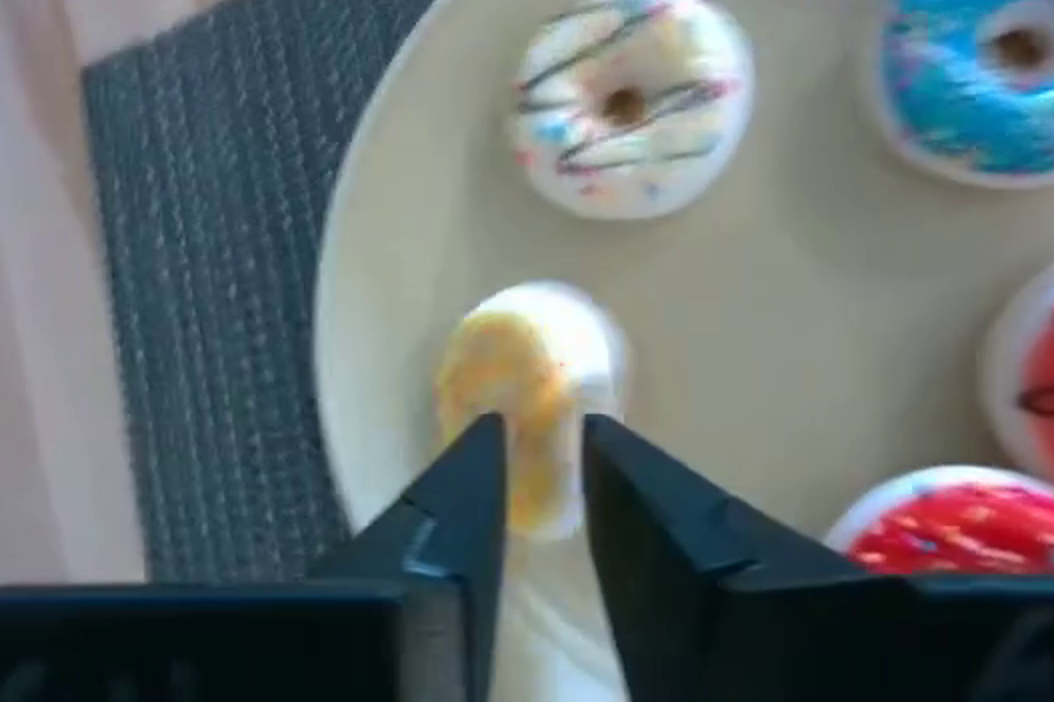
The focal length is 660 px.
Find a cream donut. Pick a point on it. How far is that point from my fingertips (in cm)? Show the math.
Where the fingertips would meet: pixel (555, 454), depth ≈ 10.9 cm
Cream donut: pixel (637, 75), depth ≈ 13.2 cm
Forward = object depth − fingertip depth = 13.2 − 10.9 = 2.3 cm
Right of the fingertips ≈ 1.9 cm
Down from the fingertips ≈ -7.3 cm
Total distance = √(forward² + right² + down²) = √(2.3² + 1.9² + (-7.3)²) = 7.9 cm
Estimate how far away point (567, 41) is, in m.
0.14
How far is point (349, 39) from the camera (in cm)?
17.5
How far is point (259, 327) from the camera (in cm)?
17.8
